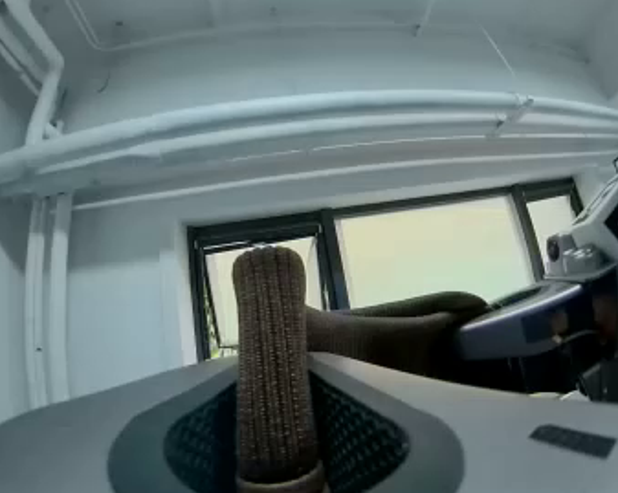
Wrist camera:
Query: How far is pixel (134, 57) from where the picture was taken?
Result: 5.0 feet
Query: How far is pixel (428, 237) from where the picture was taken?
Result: 6.7 feet
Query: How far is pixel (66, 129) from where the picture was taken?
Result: 4.4 feet
